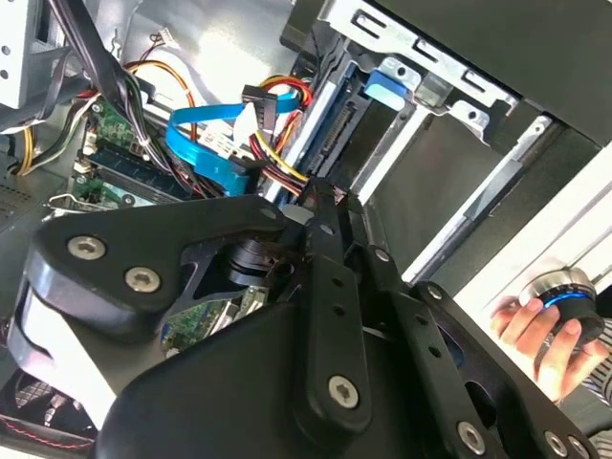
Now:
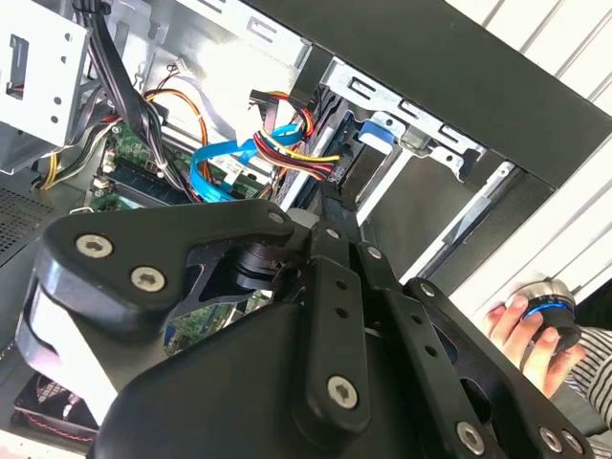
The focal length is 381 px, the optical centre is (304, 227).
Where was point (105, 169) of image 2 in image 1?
[86, 151]
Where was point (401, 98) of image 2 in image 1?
[416, 36]
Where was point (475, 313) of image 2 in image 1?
[488, 304]
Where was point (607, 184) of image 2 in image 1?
out of view
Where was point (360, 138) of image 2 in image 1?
[367, 91]
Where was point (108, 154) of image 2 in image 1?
[89, 135]
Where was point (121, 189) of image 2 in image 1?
[105, 174]
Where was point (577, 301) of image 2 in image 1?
[598, 291]
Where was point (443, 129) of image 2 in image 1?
[467, 76]
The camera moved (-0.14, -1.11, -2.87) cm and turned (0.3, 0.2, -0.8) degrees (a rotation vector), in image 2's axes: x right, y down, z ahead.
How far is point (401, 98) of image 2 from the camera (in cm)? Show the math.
In image 1: (416, 36)
Lens distortion: small
Without the rotation = (416, 36) rotated by (-0.3, -0.2, 0.8) degrees = (417, 40)
Parallax in y = 40 - 98 = -58 px
Pixels from centre = 40 - 227 = -187 px
Depth = (focal length * move down - pixels from centre * move ahead) / parallax = (381 * (-1.11) - (-187) * (-2.87)) / (-58) = (-422.91 - 536.69) / (-58) = -959.6 / (-58) = 16.5 cm
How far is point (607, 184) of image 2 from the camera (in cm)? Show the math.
In image 1: out of view, so can't triangulate
Depth ~ 36.1 cm
